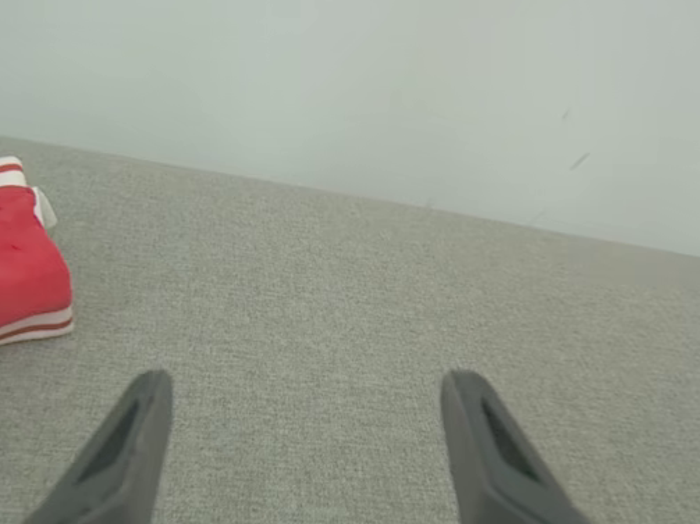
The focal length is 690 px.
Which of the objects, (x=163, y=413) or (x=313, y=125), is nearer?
(x=163, y=413)

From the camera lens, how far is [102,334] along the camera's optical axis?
246 mm

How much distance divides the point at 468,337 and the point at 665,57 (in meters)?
0.396

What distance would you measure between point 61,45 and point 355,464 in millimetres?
424

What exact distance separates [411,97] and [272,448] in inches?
15.87

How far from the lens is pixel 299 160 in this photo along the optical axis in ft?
1.906

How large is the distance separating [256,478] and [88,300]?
10.4cm

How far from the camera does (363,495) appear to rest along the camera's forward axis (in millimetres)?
217

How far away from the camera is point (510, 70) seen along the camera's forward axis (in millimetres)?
567

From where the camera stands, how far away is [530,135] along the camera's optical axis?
601 millimetres

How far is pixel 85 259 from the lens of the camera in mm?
283

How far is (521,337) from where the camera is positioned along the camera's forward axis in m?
0.318

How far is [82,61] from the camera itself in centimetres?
51.3

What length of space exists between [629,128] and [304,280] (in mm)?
418

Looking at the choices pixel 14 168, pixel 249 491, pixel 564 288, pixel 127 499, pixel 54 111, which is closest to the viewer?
pixel 127 499

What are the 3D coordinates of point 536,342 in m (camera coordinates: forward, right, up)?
(0.317, 0.086, -0.038)

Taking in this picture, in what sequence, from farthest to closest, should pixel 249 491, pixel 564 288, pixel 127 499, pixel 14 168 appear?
pixel 564 288 > pixel 14 168 > pixel 249 491 > pixel 127 499

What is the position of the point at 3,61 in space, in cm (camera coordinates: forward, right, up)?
(50.5, -26.4, 15.3)

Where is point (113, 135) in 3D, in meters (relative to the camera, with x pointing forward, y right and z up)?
(0.546, -0.193, 0.103)

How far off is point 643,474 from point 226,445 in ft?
0.528

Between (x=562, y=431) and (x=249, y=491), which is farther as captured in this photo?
(x=562, y=431)

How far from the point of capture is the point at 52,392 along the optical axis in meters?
0.218

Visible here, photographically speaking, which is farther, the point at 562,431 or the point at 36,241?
the point at 562,431
